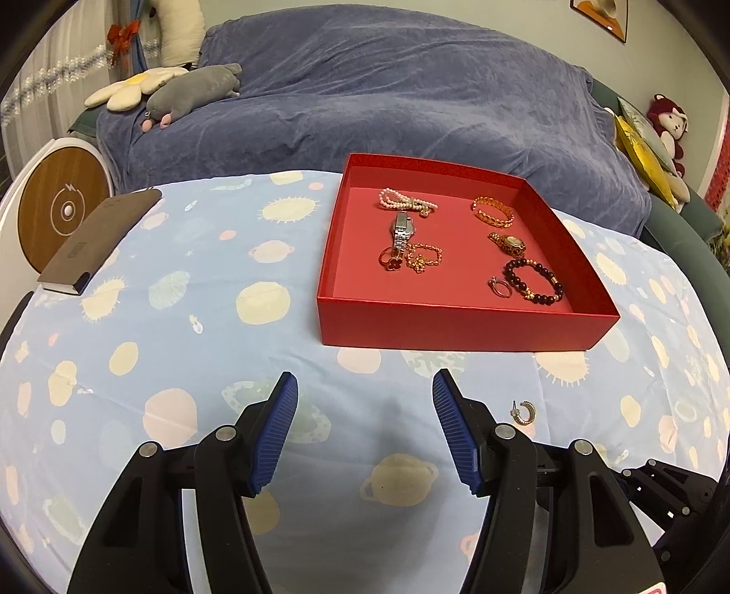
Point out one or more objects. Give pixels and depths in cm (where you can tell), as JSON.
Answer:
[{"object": "ring", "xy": [501, 287]}, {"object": "dark flat case", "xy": [98, 238]}, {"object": "gold chain", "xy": [422, 258]}, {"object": "dark bead bracelet", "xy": [533, 281]}, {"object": "gold watch", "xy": [509, 242], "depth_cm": 26.8}, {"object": "pearl strand", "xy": [404, 200]}]

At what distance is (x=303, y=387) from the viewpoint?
17.3 centimetres

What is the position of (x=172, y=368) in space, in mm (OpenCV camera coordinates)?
(-142, 45, 169)

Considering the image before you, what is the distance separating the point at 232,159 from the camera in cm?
70.3

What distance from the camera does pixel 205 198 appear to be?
32.0 centimetres

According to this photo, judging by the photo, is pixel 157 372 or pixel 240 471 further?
pixel 157 372

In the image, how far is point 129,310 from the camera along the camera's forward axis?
0.197m

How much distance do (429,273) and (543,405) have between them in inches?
5.88

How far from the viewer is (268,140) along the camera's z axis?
67.9cm

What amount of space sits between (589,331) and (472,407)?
169mm

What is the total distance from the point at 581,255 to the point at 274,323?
11.25 inches

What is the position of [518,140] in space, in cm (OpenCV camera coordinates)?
(48.7, -53.2, 69.4)

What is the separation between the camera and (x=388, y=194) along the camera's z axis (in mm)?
305

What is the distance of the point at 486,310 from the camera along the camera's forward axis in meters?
0.161

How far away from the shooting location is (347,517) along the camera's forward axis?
123 mm

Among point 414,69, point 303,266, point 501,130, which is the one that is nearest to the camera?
point 303,266

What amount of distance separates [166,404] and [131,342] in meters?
0.076

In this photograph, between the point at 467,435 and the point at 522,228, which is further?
the point at 522,228
